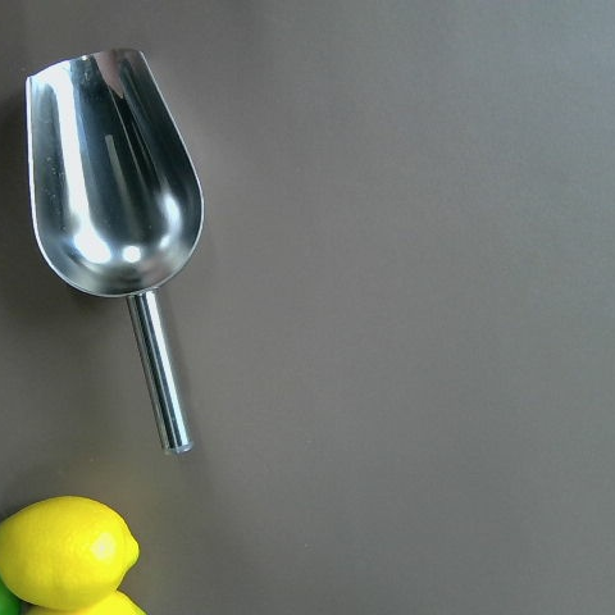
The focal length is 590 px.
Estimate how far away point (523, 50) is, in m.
0.359
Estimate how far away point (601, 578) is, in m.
0.423
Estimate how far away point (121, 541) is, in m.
0.369
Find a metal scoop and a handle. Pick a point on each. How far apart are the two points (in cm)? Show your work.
Metal scoop: pixel (114, 185), depth ≈ 35.0 cm
Handle: pixel (149, 327), depth ≈ 33.7 cm
Difference across the image ≈ 8.6 cm
Depth difference = 35.0 - 33.7 = 1.3 cm
Total distance = sqrt(difference across the image^2 + depth difference^2) = sqrt(8.6^2 + 1.3^2) = 8.7 cm
